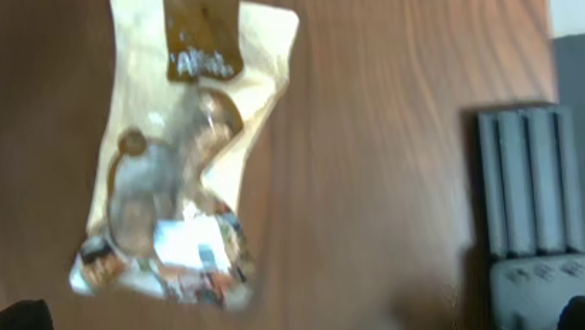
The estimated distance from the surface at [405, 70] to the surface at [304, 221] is 13.4cm.
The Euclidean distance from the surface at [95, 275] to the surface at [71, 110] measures 13.0cm.
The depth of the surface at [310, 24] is 34.2cm.
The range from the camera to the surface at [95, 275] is 35.0cm.
